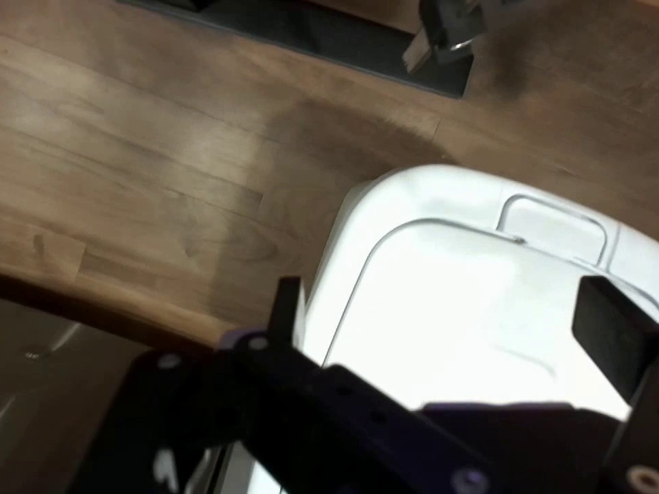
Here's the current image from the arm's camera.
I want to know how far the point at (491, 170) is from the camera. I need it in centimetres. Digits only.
98.3
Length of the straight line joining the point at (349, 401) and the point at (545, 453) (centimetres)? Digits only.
3.4
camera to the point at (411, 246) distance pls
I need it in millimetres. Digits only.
380
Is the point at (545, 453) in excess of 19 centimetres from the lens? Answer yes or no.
No
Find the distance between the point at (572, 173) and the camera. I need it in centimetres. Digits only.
99.2
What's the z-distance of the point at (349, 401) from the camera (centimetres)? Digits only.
8.9
